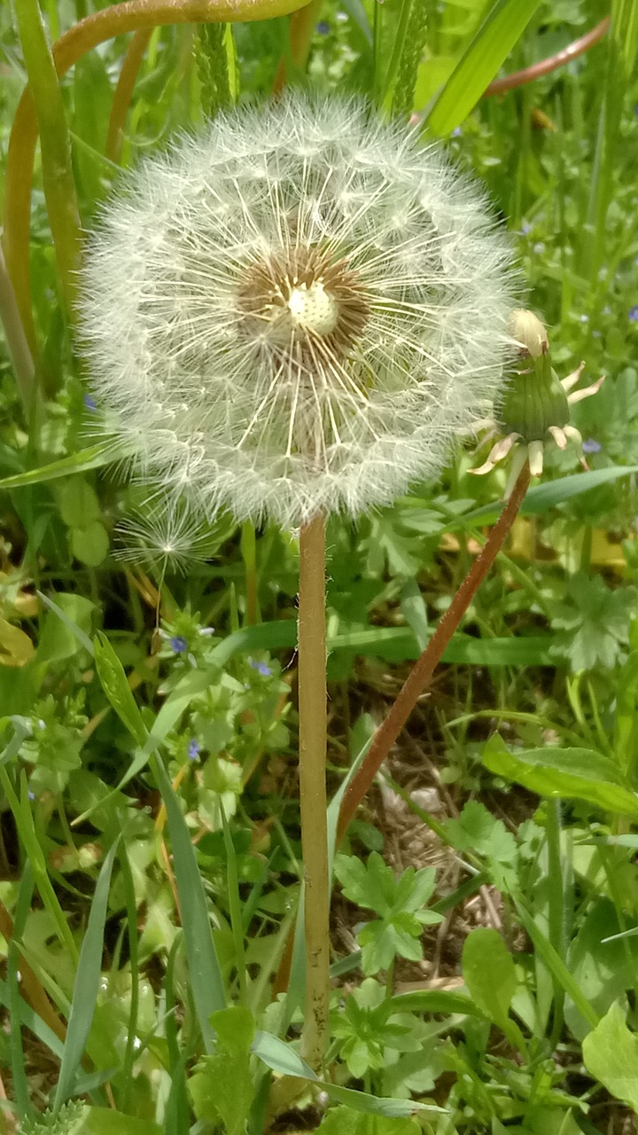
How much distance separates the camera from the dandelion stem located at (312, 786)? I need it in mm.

About 158 millimeters.

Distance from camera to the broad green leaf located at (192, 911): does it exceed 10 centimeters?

Yes

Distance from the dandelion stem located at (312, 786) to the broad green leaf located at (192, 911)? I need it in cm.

That's roughly 2.3 centimeters.

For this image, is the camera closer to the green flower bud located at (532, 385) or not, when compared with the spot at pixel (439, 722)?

Yes

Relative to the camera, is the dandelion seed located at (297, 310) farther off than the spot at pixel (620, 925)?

No

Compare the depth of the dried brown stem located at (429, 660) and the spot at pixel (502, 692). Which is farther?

That's the spot at pixel (502, 692).

